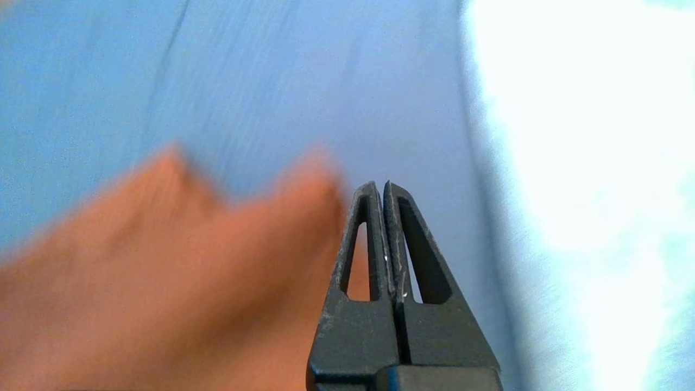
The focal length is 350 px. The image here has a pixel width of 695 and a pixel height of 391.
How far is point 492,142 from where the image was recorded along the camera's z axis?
24.4 cm

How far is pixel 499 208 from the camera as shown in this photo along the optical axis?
22.1 cm

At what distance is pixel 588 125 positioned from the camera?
9.53 inches

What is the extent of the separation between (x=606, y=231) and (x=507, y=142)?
81 mm

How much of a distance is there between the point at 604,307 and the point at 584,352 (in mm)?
27

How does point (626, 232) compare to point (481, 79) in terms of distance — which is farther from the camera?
point (481, 79)

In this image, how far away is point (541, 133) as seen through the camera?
0.241m

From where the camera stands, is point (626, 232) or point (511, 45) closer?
point (626, 232)

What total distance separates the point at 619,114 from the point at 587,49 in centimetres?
6.5

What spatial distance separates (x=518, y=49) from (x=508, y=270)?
0.598 ft

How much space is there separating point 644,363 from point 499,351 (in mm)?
64

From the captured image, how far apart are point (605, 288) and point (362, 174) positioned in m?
0.152

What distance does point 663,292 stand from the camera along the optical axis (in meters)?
0.183

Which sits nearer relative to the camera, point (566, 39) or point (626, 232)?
point (626, 232)

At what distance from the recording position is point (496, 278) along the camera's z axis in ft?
0.667

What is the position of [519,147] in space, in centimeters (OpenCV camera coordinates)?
(11.7, -3.5, 23.8)

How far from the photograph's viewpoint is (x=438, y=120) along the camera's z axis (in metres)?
0.255

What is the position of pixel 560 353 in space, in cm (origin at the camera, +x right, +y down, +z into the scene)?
(10.8, 7.9, 17.7)

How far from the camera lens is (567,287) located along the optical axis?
189 mm

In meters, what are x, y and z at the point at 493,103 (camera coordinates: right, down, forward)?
(0.107, -0.071, 0.258)

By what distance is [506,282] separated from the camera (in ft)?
0.663
